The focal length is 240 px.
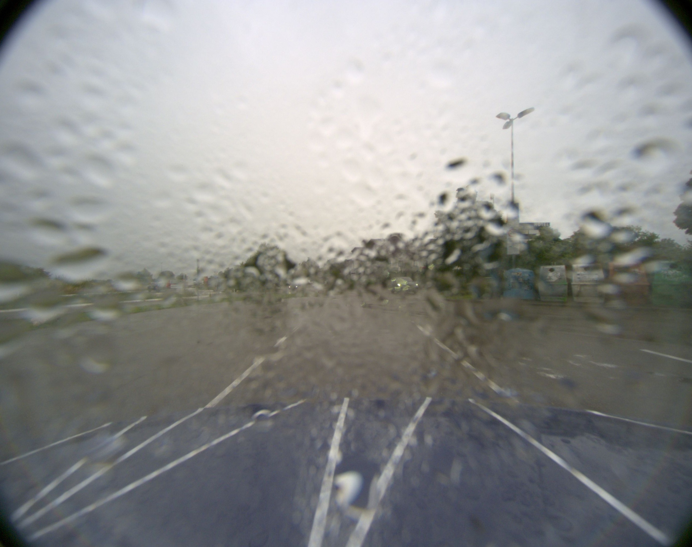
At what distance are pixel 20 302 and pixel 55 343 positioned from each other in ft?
92.6

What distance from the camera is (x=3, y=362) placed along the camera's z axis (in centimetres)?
511

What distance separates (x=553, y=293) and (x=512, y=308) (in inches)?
68.7

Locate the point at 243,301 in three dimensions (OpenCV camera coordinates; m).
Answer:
(-7.44, 1.81, 17.48)

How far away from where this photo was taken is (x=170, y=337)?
7070 millimetres

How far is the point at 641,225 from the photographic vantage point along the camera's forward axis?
225ft

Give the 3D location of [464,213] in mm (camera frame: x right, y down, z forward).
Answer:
(7530, -4042, 15612)

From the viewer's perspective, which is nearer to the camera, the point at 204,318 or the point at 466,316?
the point at 466,316

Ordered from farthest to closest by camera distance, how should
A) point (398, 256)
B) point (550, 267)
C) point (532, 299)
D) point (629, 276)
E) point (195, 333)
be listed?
1. point (398, 256)
2. point (550, 267)
3. point (532, 299)
4. point (629, 276)
5. point (195, 333)

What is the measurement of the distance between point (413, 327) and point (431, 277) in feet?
110

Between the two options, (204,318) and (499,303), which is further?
(499,303)

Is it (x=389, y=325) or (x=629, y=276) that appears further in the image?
(x=629, y=276)

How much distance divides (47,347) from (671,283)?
63.6ft

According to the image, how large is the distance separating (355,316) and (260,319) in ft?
12.8

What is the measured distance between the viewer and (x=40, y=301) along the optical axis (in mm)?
23827

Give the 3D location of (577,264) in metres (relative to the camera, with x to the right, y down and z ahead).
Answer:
(11.49, -0.57, 12.12)

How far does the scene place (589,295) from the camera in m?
10.3

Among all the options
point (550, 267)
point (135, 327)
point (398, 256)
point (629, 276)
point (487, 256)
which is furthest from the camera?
point (398, 256)

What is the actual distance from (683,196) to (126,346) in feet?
74.5

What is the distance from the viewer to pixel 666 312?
832 cm

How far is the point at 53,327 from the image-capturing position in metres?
8.26

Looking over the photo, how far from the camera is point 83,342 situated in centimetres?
656

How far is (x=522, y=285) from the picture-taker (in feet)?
39.2
